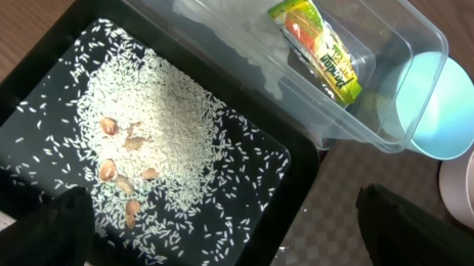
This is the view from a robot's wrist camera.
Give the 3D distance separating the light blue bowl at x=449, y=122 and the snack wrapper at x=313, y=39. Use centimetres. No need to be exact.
20
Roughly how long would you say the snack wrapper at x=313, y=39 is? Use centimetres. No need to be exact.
13
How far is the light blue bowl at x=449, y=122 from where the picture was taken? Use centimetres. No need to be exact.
40
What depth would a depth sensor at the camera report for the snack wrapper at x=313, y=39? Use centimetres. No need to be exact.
36
